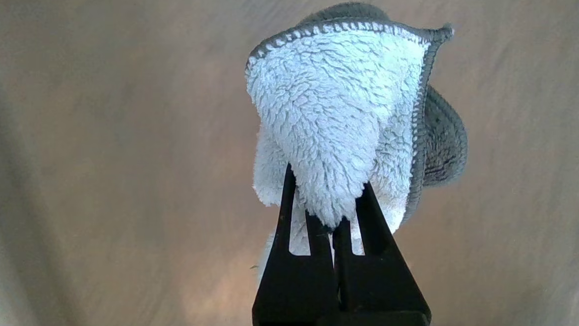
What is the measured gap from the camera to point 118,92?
306mm

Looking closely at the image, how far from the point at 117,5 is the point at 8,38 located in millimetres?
98

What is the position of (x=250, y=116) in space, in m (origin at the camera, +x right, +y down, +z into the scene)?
(-0.039, -0.045, 0.322)

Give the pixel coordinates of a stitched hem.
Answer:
(325,29)

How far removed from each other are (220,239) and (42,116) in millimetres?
210

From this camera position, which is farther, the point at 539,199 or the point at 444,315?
the point at 444,315

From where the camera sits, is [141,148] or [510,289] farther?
[510,289]

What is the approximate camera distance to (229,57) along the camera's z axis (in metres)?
0.302

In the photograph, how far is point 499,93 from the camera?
317 mm

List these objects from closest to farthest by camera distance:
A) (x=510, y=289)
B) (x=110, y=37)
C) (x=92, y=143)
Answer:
1. (x=110, y=37)
2. (x=92, y=143)
3. (x=510, y=289)

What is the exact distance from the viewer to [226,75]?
30.6 centimetres

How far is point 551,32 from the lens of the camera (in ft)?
0.976

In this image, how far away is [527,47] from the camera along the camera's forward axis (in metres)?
0.302

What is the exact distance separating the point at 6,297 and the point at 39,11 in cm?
27.0

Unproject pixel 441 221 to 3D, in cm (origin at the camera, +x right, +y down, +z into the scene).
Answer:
(17.8, 6.9, 37.4)

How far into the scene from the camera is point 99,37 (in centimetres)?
28.9

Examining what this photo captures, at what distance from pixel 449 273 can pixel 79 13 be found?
0.480m

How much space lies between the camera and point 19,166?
322mm
